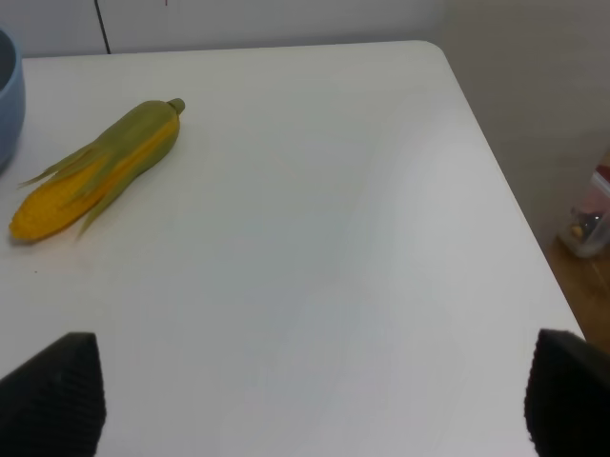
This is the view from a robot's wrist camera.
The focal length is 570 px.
How far back from the lens is the point at (540, 86)?
Answer:
80.4 cm.
Which is at less depth: the point at (126, 336) or the point at (274, 168)?
Answer:
That's the point at (126, 336).
Check: the point at (270, 110) nearer than 30 cm to camera? Write 1 for yes and 0 for no.
Answer:
0
What's the straight distance from the point at (540, 86) over to the point at (126, 336)?
Answer:
Around 65.9 cm.
Give the depth of the point at (206, 328) relative to the camera.
Answer:
About 42.8 cm.
From this vantage point, how far off is the point at (346, 261)?
Answer:
Maybe 47.4 cm.
At what distance from the camera does the point at (289, 316) appear?
Answer:
Depth: 43.6 cm.
